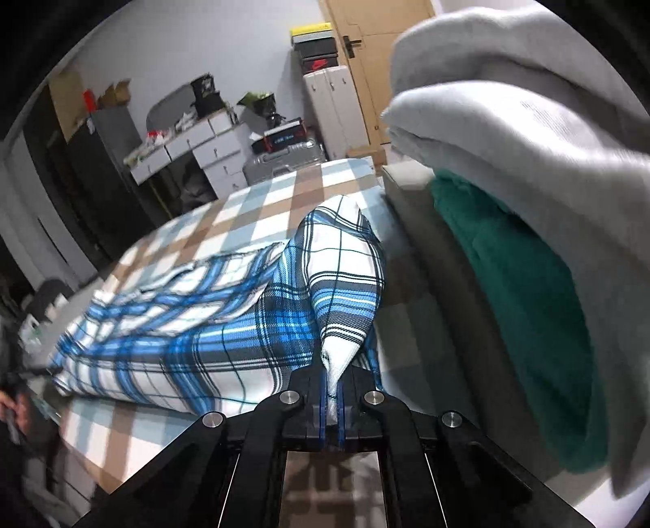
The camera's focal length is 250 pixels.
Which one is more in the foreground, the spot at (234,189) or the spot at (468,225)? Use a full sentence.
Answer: In this photo, of the spot at (234,189) and the spot at (468,225), the one closer to the camera is the spot at (468,225).
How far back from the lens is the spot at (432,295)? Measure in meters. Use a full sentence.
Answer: The spot at (432,295) lies at roughly 0.202 metres from the camera.
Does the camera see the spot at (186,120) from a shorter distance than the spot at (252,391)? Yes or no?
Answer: No
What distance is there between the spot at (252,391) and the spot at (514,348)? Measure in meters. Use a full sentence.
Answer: The real-world distance between the spot at (252,391) and the spot at (514,348) is approximately 0.152 metres.
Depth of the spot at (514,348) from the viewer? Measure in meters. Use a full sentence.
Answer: The distance between the lens and the spot at (514,348) is 0.091 metres.
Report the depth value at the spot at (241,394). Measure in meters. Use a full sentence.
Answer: From the viewpoint of this photo, the spot at (241,394) is 0.145 metres away.
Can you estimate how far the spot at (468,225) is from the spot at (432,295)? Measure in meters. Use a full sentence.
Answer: The distance separating the spot at (432,295) and the spot at (468,225) is roughly 0.080 metres.
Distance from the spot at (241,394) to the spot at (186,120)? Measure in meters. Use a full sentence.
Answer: The distance separating the spot at (186,120) and the spot at (241,394) is roughly 1.749 metres.
